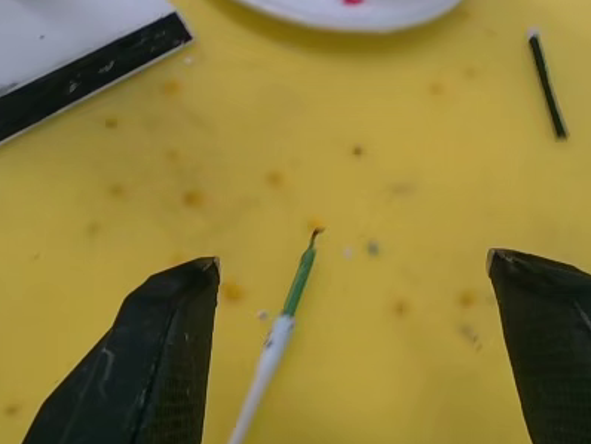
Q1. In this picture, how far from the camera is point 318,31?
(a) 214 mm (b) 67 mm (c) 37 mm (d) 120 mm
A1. (a) 214 mm

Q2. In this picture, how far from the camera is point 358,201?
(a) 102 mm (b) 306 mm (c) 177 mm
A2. (c) 177 mm

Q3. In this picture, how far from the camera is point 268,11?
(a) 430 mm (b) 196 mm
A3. (b) 196 mm

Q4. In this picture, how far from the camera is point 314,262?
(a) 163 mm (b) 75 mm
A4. (a) 163 mm

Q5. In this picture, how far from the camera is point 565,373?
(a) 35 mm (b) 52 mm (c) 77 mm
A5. (c) 77 mm

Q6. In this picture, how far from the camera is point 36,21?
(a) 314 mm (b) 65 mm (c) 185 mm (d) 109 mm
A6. (c) 185 mm

